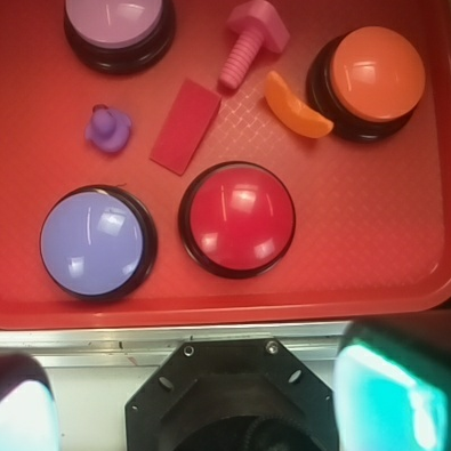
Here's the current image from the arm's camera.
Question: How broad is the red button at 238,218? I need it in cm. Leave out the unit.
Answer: 8.2

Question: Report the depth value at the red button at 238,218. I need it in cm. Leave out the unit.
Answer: 25.9

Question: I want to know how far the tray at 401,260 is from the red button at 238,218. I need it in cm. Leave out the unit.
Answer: 13.9

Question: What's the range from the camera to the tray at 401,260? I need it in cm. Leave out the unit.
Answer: 29.1

